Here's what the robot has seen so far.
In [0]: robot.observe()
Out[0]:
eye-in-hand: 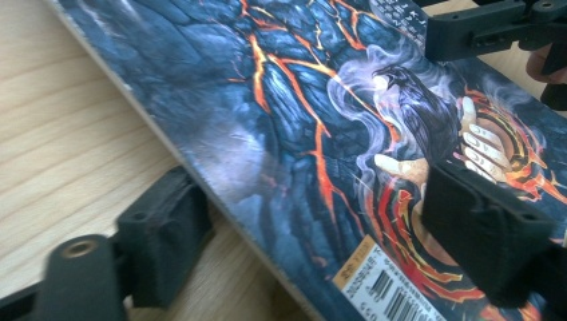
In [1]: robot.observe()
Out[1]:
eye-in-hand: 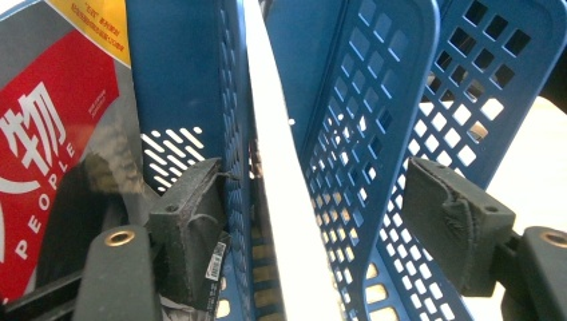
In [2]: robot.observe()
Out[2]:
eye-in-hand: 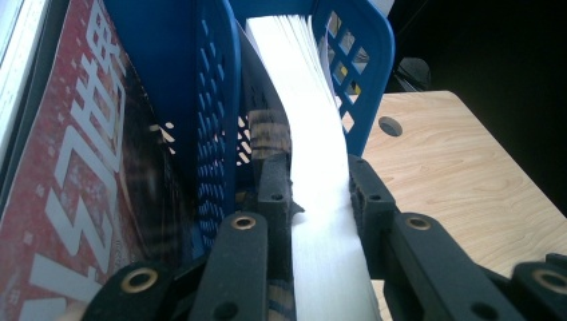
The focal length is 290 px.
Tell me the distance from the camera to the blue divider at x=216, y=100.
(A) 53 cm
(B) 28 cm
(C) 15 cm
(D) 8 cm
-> C
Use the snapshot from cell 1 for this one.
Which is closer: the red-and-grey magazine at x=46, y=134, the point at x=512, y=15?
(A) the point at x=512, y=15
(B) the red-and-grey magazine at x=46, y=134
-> B
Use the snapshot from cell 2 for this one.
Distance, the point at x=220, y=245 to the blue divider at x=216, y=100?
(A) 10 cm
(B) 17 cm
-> A
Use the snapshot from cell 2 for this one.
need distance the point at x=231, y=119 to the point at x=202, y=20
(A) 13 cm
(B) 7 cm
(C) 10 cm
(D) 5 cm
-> B
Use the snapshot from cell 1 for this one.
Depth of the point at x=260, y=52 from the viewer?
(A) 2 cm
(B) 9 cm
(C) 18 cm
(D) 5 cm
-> B
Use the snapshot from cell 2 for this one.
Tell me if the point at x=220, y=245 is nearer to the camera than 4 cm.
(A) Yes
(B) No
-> B
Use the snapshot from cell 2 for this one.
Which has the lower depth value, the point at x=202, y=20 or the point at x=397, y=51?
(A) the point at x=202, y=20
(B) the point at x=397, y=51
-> A
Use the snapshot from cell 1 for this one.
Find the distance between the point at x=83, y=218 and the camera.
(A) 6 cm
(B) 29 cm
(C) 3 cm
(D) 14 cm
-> D
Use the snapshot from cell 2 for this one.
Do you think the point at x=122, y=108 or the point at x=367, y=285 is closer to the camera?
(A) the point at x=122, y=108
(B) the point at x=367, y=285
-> B
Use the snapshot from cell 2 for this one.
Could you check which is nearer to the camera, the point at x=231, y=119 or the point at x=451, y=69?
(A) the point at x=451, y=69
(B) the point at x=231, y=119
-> B
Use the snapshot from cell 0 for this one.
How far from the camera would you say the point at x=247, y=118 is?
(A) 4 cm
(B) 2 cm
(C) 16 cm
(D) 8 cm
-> D
